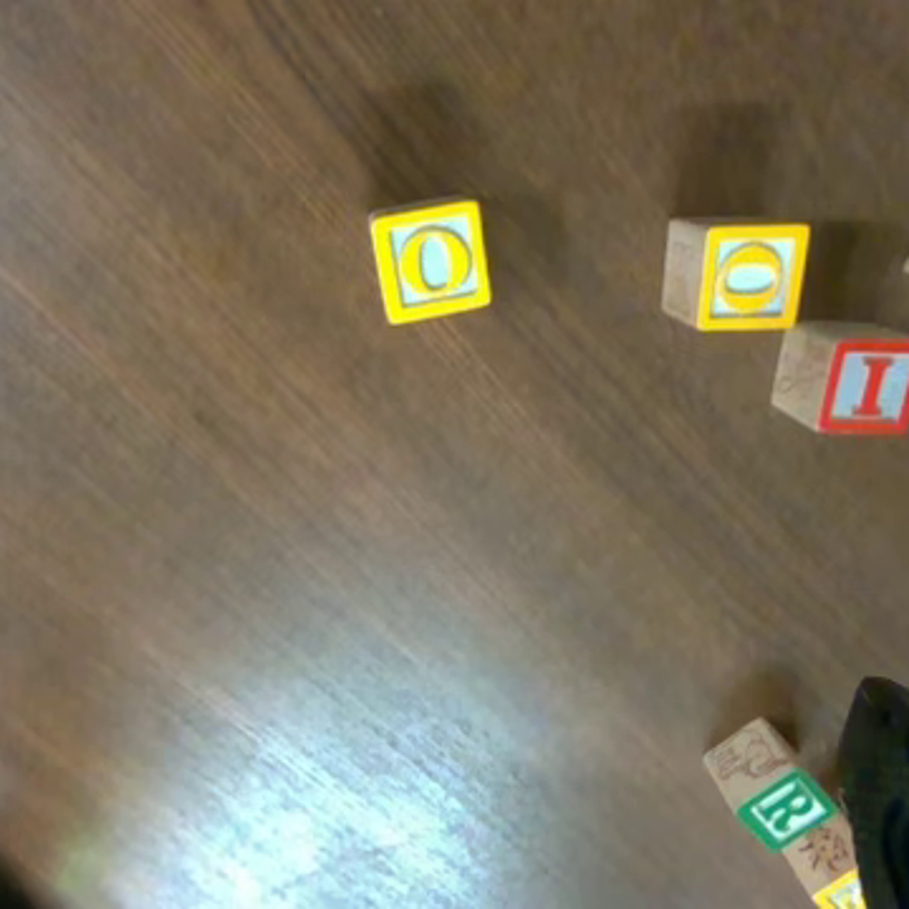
<question>Could you tell me the width of the yellow cube at (427,236)?
a) 6.2 centimetres
b) 4.3 centimetres
c) 2.9 centimetres</question>
<answer>c</answer>
<question>If I'm looking through this camera, how far away is the yellow cube at (427,236)?
a) 23.0 centimetres
b) 6.5 centimetres
c) 12.2 centimetres
d) 3.4 centimetres</question>
<answer>a</answer>
